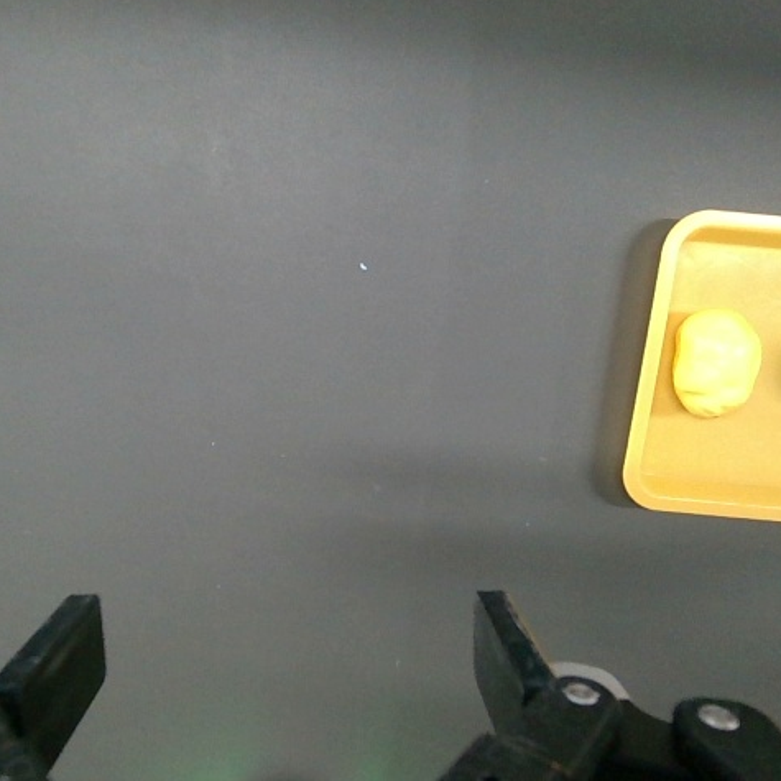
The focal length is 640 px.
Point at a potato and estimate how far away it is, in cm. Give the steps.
Location: (716, 362)
Endpoints: (716, 309), (716, 416)
Apparent size = 416 - 309 = 107 px
Physical size ≈ 9.0 cm
Depth = focal length · physical size / apparent size = 640 · 9.0 / 107 = 53.8 cm
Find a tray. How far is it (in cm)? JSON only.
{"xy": [655, 471], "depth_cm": 59.4}
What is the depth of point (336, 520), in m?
0.616
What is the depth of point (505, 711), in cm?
12.3
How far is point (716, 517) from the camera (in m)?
0.605
